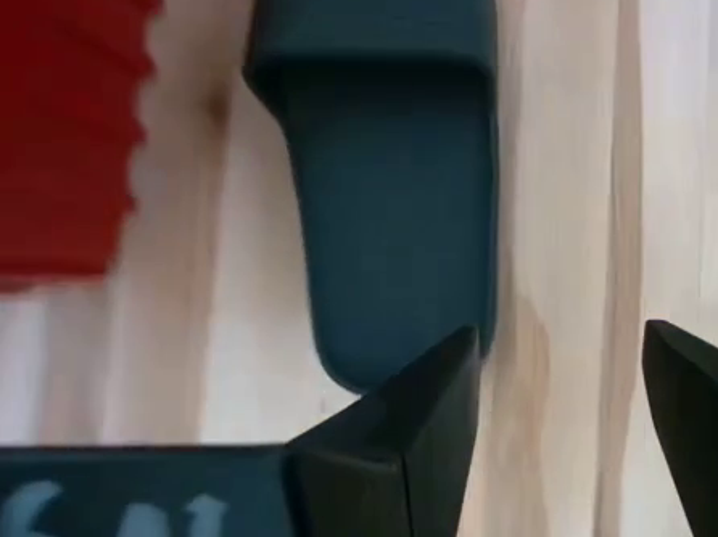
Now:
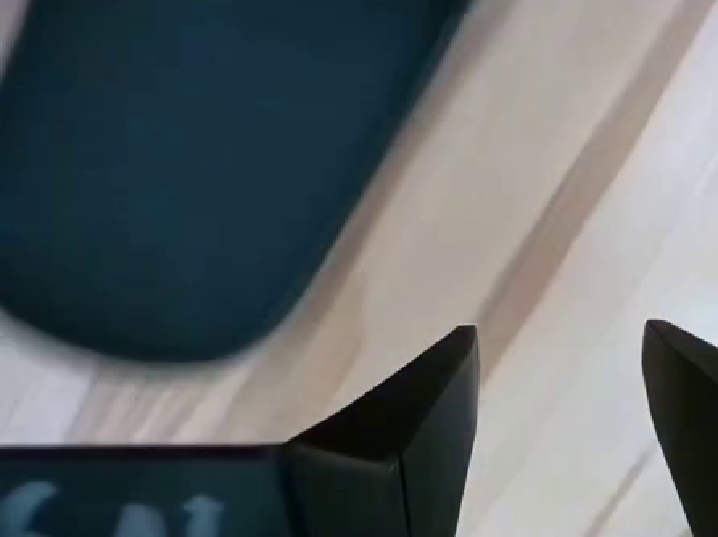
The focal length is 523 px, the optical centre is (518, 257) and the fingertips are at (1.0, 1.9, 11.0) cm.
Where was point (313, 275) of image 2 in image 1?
[495, 301]
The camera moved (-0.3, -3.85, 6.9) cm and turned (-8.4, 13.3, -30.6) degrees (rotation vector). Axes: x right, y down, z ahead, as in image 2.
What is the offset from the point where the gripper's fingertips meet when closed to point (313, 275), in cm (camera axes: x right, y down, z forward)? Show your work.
Match in image 1: (495, 301)
Lens distortion: small
Without the rotation = (495, 301) rotated by (8.4, -13.3, 30.6) degrees = (376, 176)
Disparity in y = 176 - 275 = -99 px
Pixels from centre = 176 - 257 = -81 px
Depth = (focal length × move down - pixels from centre × move ahead) / disparity = (523 × (-3.85) - (-81) × 6.9) / (-99) = (-2013.55 - (-558.9)) / (-99) = -1454.65 / (-99) = 14.7 cm
Right of the camera = (x - centre x) × depth / focal length = (313 - 518) × 14.7 / 523 = -5.8 cm
Down from the camera = (y - centre y) × depth / focal length = (275 - 257) × 14.7 / 523 = 0.5 cm
Offset = (right, down, depth) - fingertips = (-5.8, 0.5, 14.7) - (1.0, 1.9, 11.0) = (-6.8, -1.4, 3.7) cm
Would the fingertips close on that exact spot? no
